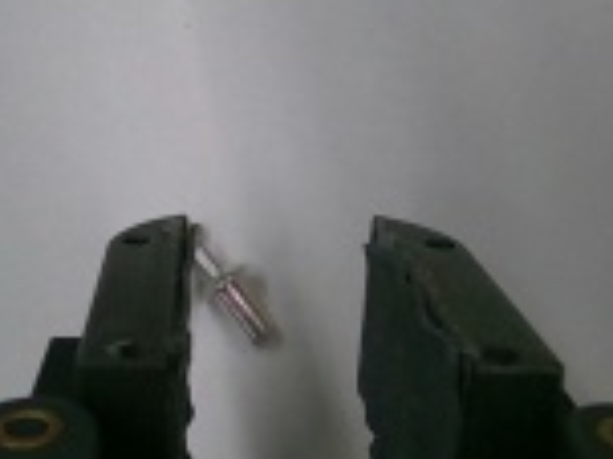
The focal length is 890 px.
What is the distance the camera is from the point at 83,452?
0.064 m

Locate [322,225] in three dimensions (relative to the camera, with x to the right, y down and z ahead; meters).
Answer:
(0.002, -0.001, 0.141)

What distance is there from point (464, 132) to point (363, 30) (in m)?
0.025

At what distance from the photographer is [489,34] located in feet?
0.499

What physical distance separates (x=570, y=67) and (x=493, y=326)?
0.083 meters

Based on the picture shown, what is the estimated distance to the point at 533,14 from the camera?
0.503 feet

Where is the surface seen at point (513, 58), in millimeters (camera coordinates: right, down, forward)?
(33, -28, 151)

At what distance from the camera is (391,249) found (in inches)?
3.77

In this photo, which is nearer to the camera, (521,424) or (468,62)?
(521,424)

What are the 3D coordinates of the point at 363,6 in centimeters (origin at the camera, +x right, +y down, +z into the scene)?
(0.9, -3.8, 15.3)

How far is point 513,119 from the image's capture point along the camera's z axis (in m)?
0.147

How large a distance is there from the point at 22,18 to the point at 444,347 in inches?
4.24

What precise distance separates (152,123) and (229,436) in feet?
0.173

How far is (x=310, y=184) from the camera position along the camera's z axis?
0.470 feet

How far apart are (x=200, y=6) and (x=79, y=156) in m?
0.034

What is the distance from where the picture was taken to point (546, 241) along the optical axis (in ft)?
0.462

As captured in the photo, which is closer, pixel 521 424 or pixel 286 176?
pixel 521 424

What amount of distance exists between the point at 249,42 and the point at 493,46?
0.040m

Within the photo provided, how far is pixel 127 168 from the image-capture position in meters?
0.143

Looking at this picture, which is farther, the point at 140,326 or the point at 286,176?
the point at 286,176

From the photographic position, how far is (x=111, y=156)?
14.4cm
